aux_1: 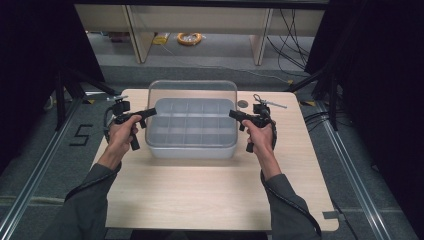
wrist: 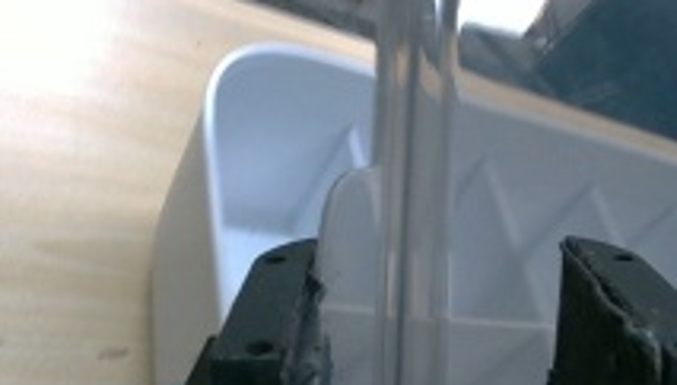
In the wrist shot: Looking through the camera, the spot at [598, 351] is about 8.5 centimeters away.
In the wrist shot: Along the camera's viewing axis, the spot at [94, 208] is 24.6 centimeters out.
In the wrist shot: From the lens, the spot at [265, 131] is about 23.4 centimeters away.
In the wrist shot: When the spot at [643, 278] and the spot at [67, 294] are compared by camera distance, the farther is the spot at [67, 294].
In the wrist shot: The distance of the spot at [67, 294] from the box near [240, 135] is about 7.4 centimeters.
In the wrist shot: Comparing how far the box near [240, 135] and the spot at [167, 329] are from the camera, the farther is the box near [240, 135].
